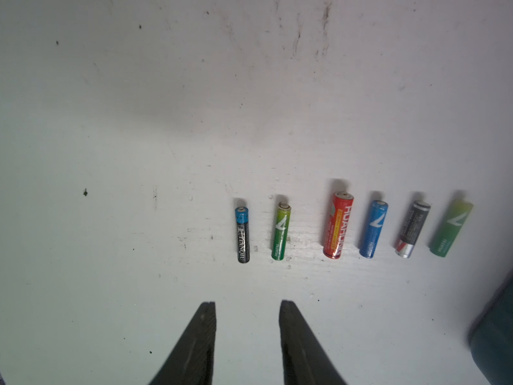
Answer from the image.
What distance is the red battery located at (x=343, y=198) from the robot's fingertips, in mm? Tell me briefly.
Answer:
That's about 96 millimeters.
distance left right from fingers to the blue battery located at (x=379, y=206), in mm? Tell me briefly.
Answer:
93 millimeters right, roughly.
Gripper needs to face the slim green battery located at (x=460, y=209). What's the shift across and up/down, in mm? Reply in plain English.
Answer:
153 millimeters right and 6 millimeters up in the gripper's own frame.
